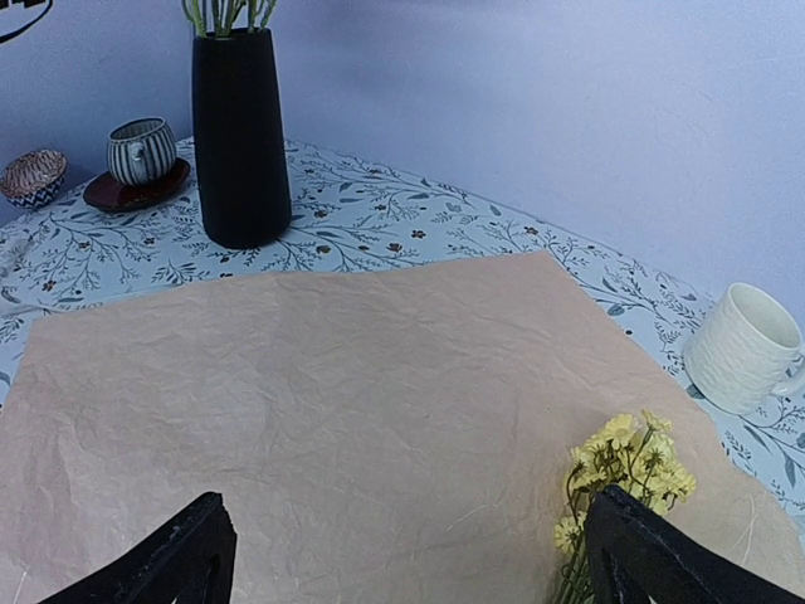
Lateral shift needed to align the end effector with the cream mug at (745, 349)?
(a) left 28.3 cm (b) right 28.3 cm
(b)
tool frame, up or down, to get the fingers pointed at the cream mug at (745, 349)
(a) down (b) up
(a)
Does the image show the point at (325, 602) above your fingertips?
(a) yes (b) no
(b)
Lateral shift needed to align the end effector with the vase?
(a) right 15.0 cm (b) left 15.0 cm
(b)
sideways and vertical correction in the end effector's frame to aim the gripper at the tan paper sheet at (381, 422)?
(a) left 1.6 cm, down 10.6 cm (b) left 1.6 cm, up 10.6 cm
(a)
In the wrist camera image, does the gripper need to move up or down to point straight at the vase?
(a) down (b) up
(b)
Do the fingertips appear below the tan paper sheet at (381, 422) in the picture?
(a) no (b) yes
(b)
